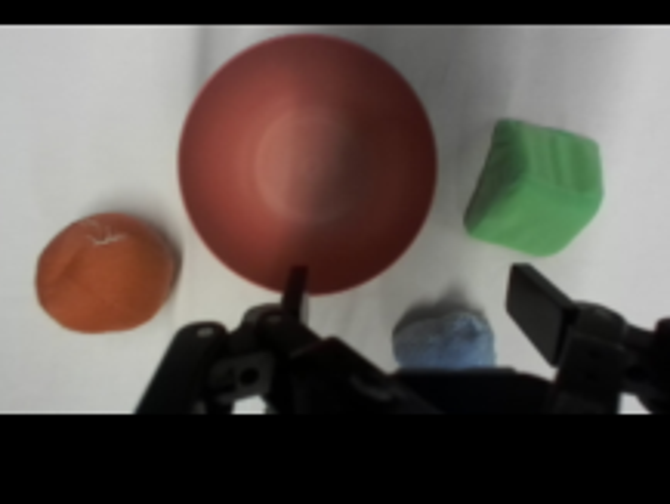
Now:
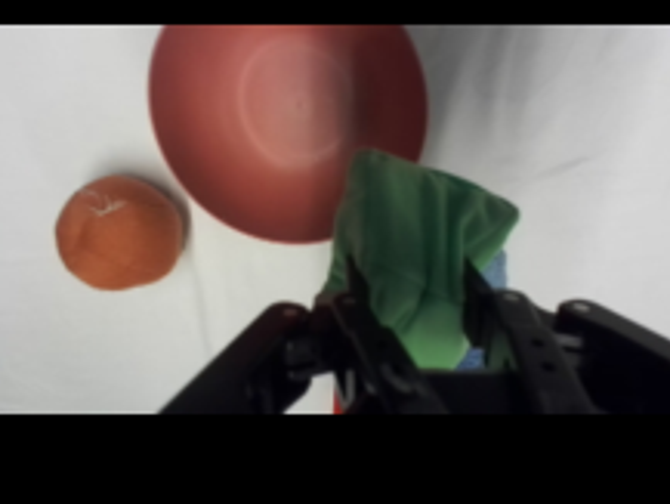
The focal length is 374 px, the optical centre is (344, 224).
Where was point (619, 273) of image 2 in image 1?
hidden
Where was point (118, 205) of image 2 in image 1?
[118, 237]
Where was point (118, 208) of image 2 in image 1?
[117, 240]
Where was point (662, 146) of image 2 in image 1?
[628, 237]
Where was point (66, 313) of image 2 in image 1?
[8, 366]
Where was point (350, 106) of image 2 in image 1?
[358, 173]
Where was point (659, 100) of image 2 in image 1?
[622, 197]
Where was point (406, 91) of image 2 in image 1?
[414, 160]
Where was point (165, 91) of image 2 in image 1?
[195, 134]
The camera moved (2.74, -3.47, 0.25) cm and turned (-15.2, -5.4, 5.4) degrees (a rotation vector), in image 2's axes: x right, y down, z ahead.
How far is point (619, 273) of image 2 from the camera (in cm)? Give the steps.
Match in image 1: hidden, so can't triangulate
Estimated depth ≈ 32.8 cm
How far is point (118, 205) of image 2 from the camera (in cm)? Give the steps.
Match in image 1: (118, 237)
Lens distortion: small
Corrected for the turn = (118, 237) rotated by (15.2, 5.4, -5.4) degrees = (158, 157)
Disparity in y = 157 - 205 = -48 px
Pixels from centre = 157 - 224 = -67 px
Depth = (focal length * move down - pixels from centre * move ahead) / disparity = (374 * (-3.47) - (-67) * 0.25) / (-48) = (-1297.78 - (-16.75)) / (-48) = -1281.03 / (-48) = 26.7 cm
